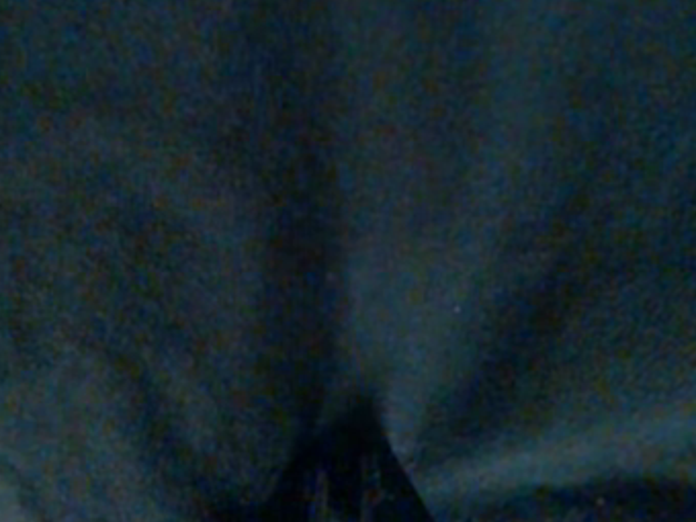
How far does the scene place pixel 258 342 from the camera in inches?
3.73

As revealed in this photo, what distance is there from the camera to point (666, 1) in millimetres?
81

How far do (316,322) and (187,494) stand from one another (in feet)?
0.109

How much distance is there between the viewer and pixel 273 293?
0.093 m

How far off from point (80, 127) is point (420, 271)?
0.162 ft

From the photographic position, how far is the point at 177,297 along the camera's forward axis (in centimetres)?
9.4

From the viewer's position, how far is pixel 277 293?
3.67 inches

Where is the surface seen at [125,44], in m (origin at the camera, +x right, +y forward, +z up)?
(-0.028, 0.082, 0.027)

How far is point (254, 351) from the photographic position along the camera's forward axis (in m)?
0.095

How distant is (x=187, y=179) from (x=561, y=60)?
0.051m

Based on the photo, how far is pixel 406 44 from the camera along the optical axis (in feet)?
0.273

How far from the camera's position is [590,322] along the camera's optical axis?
9.5 centimetres

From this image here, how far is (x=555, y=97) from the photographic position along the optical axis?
0.283 ft

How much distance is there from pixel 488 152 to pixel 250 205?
0.107ft

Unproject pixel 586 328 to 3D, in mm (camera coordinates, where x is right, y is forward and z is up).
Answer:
(34, 96, -10)

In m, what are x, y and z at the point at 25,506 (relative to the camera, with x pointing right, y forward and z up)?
(-0.048, 0.099, -0.037)

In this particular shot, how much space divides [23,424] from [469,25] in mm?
85

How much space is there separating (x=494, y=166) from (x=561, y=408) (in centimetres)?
3.7
